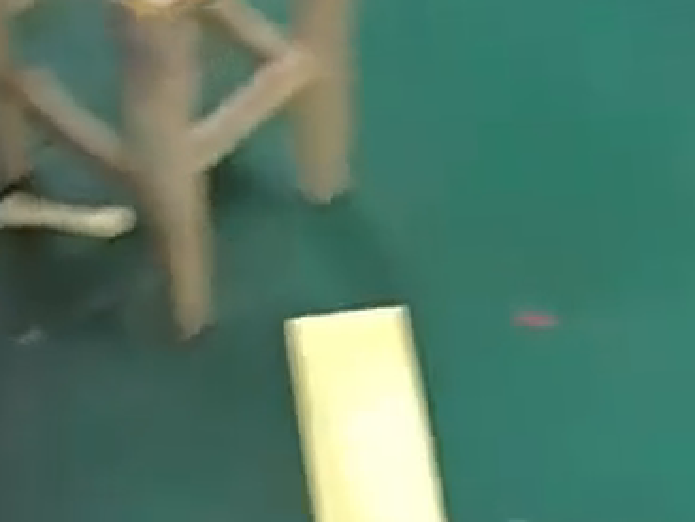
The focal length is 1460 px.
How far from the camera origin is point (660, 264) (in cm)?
237.8

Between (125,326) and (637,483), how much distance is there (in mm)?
1163

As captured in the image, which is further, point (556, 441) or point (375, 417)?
point (556, 441)

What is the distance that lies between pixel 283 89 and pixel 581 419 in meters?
1.17

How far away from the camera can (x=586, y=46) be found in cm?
231.0

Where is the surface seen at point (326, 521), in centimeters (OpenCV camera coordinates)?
(-2.1, 24.3, 139.7)

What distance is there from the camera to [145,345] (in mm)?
1484

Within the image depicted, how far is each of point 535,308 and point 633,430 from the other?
24.4 cm

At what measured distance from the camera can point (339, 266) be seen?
5.000 ft

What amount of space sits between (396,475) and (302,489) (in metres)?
0.12

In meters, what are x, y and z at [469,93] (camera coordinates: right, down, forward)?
(0.191, -0.263, 2.298)

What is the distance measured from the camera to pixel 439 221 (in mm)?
2343

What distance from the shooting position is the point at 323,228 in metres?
1.51

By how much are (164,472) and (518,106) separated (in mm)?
1065

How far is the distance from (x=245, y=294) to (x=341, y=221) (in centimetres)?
13.2

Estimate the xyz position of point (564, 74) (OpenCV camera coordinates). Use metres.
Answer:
(0.340, -0.295, 2.318)

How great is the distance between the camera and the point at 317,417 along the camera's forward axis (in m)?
1.43

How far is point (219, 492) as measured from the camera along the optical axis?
147.3cm

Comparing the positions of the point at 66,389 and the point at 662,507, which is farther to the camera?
the point at 662,507

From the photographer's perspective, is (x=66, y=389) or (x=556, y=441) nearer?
(x=66, y=389)

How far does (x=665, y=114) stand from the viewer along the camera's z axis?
234.7cm
